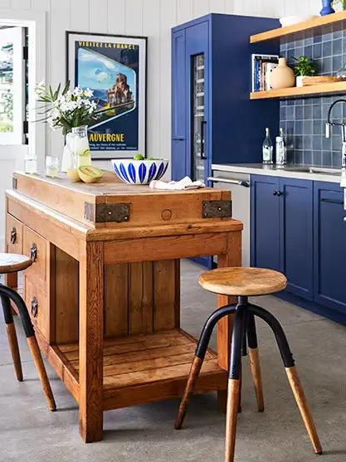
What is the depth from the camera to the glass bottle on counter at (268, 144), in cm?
496.5
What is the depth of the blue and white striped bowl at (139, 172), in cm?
262.9
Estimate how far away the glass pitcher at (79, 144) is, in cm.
308.6
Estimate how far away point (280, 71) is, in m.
4.742
